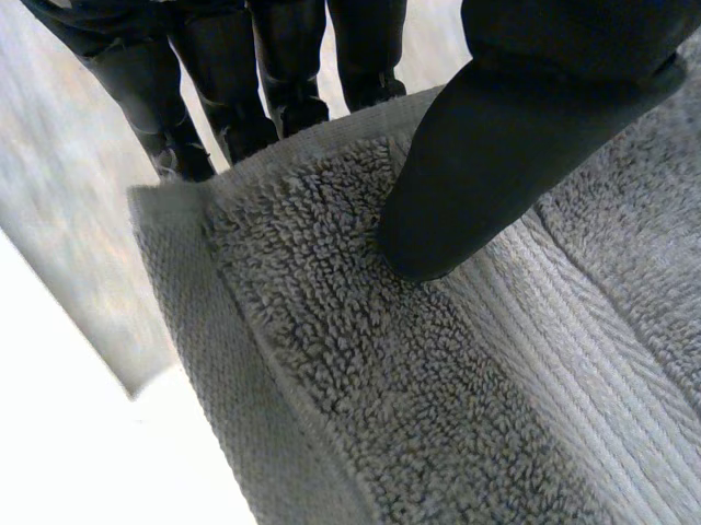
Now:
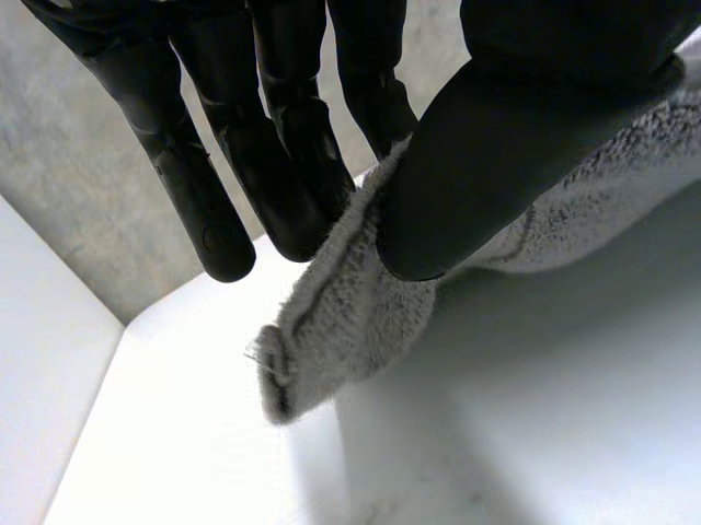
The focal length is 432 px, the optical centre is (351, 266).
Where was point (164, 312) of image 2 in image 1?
[177, 389]
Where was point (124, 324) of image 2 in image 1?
[131, 394]
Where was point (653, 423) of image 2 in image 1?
out of view
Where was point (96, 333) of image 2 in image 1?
[101, 410]
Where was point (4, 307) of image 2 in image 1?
[3, 390]
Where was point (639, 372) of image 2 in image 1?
out of view
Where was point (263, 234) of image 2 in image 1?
hidden
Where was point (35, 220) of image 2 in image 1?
[52, 280]
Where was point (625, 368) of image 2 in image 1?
out of view
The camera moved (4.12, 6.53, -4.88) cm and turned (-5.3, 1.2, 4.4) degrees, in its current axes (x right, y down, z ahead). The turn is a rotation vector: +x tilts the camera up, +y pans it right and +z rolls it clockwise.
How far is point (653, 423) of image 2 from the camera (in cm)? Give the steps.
In image 1: out of view, so can't triangulate
Depth: about 21.5 cm
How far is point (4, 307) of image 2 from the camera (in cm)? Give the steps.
In image 1: (3, 390)
Lens distortion: small
Corrected for the turn = (3, 390) rotated by (5.3, -1.2, -4.4) degrees = (6, 376)
Disparity in y = 376 - 307 = 69 px
Pixels from centre = 376 - 266 = 110 px
Depth = (focal length * move down - pixels from centre * move ahead) / disparity = (432 * 6.53 - 110 * (-4.88)) / 69 = (2820.96 - (-536.8)) / 69 = 3357.76 / 69 = 48.7 cm
